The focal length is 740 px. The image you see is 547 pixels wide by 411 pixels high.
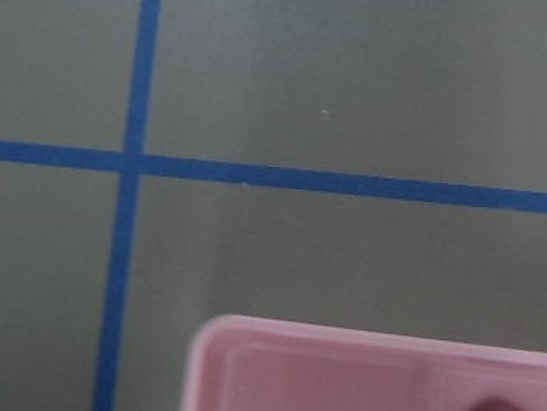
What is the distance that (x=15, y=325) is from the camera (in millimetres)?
351

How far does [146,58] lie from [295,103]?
7.9 centimetres

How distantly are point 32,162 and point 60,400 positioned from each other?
0.117 meters

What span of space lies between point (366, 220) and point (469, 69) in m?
0.094

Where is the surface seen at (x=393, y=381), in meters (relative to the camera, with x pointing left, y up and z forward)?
(-0.057, -0.083, 0.351)

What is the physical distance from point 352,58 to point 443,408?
0.581 ft

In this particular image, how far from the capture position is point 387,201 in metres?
0.368

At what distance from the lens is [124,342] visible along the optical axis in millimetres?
351

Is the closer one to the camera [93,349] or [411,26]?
[93,349]

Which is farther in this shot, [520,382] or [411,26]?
[411,26]

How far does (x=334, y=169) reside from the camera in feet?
1.212

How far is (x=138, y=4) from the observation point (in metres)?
0.381

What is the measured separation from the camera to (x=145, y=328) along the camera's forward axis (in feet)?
1.158

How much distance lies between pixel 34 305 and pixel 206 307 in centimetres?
8.3

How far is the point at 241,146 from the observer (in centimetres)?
37.0

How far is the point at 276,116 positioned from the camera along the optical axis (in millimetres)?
373

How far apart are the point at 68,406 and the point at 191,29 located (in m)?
0.196

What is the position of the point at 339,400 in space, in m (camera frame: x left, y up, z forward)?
(-0.031, -0.092, 0.348)

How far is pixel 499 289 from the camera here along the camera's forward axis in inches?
14.26

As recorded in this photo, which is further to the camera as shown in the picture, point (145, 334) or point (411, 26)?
point (411, 26)

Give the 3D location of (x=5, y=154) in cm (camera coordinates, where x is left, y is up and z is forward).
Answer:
(13.3, 2.5, 36.5)
